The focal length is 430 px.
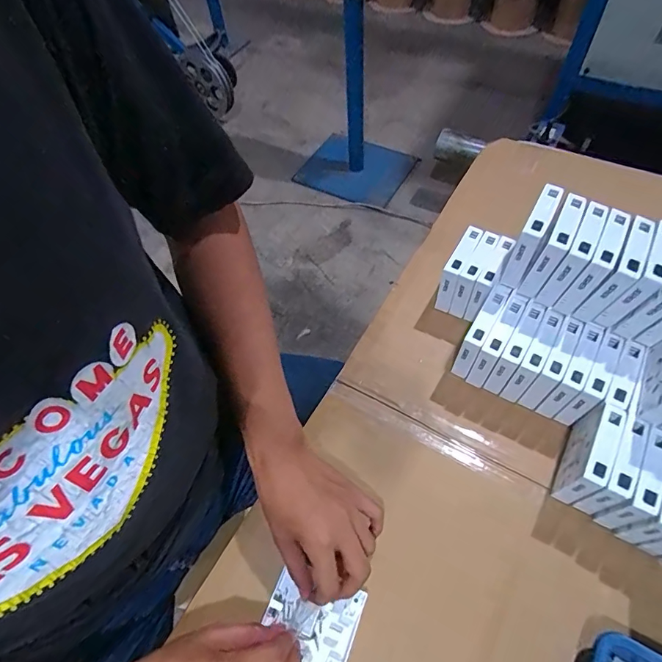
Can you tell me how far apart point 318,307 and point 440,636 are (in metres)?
1.186

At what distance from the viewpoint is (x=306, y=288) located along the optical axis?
1.571 metres

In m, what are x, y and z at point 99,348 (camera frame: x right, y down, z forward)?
(-0.131, 0.010, 0.242)

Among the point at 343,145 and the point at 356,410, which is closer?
the point at 356,410

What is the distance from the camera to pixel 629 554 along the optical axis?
43.4 centimetres

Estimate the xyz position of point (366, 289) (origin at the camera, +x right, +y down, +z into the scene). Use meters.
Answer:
(0.132, -0.154, 1.591)

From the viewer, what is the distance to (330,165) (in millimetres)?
1983

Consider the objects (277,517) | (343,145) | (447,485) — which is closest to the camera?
(277,517)

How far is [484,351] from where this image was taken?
1.570ft

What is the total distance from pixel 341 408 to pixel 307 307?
1006 mm

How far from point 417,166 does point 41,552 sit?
1859 millimetres

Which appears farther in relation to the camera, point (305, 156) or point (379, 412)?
point (305, 156)

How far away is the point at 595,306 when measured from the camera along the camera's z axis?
46.1 cm

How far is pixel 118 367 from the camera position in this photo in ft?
0.843

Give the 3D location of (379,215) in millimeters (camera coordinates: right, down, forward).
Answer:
(197, -468, 1735)

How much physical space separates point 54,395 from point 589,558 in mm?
499

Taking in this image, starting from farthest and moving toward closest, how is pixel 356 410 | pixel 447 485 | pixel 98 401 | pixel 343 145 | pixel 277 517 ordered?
pixel 343 145 → pixel 356 410 → pixel 447 485 → pixel 277 517 → pixel 98 401

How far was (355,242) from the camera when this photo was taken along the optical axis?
1.708 meters

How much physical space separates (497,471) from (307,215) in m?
1.445

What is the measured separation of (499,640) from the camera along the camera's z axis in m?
0.408

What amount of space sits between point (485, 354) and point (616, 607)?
27.0 centimetres

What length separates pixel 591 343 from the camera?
48.1 cm
